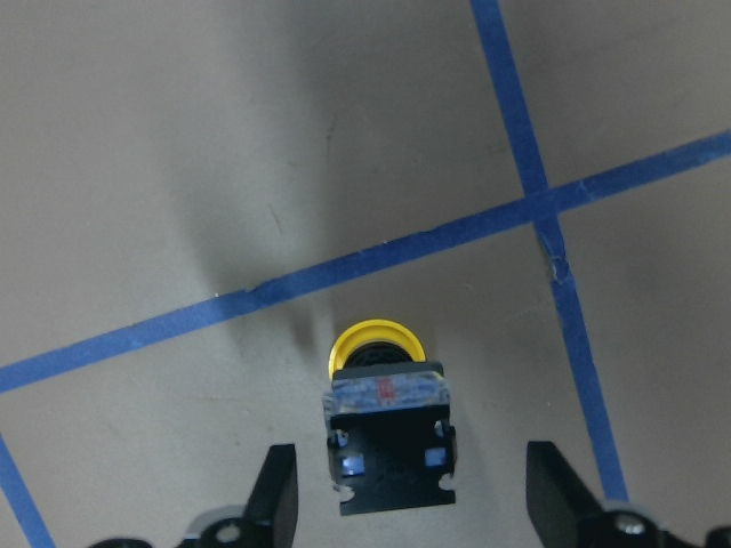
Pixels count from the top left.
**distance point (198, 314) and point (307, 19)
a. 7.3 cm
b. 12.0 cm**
b

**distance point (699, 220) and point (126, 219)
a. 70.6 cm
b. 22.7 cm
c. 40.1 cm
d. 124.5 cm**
b

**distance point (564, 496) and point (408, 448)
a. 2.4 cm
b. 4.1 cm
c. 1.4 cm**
b

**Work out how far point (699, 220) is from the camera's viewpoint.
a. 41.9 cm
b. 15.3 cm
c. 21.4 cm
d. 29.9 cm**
c

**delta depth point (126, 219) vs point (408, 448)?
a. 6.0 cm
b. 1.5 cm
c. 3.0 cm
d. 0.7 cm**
a

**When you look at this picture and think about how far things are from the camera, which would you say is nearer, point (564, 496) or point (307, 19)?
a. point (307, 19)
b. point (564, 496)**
b

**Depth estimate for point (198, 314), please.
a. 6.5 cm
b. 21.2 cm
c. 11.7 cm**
b

